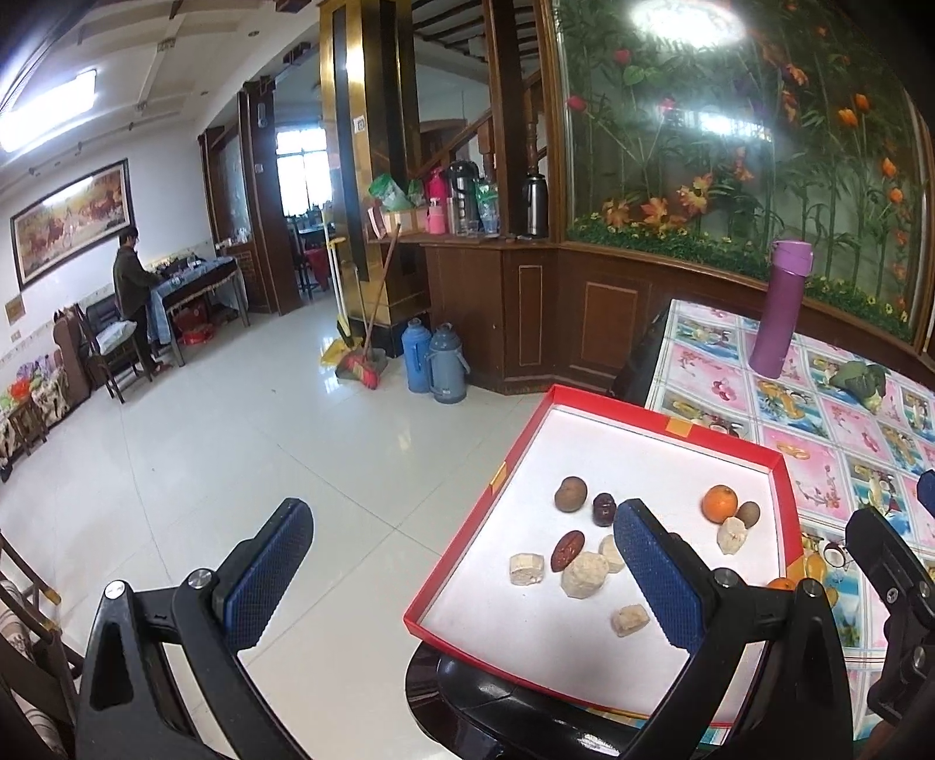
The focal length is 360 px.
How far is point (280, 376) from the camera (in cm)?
214.4
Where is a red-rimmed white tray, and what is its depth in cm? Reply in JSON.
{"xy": [550, 642], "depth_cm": 17.3}
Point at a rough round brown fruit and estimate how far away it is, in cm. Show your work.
Location: (572, 491)
Opposite edges: (562, 511), (580, 478)
Size in the image = √((580 - 562)² + (511 - 478)²) = 38 px
True size ≈ 2.8 cm
Depth = focal length · true size / size in the image = 360 · 2.8 / 38 = 26.5 cm
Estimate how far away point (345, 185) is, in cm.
178.2
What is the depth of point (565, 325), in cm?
157.9
